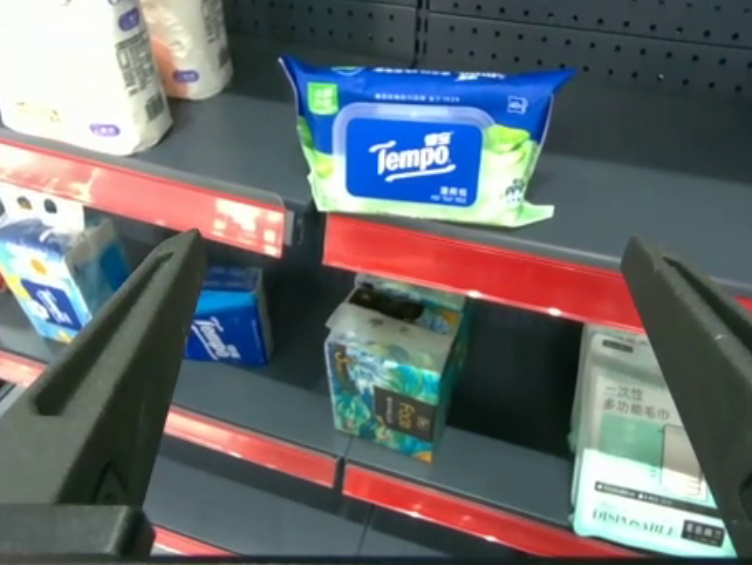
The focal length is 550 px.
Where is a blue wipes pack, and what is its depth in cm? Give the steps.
Position in the image: (418, 143)
Endpoints: (300, 137), (538, 149)
Span in pixels = √((538 - 300)² + (149 - 137)²) = 238 px
Real span ≈ 17.2 cm
Distance from the camera = focal length × real span / span in pixels = 550 × 17.2 / 238 = 39.7 cm
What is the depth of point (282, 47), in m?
0.650
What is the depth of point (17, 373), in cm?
85.7
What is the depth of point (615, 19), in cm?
53.9
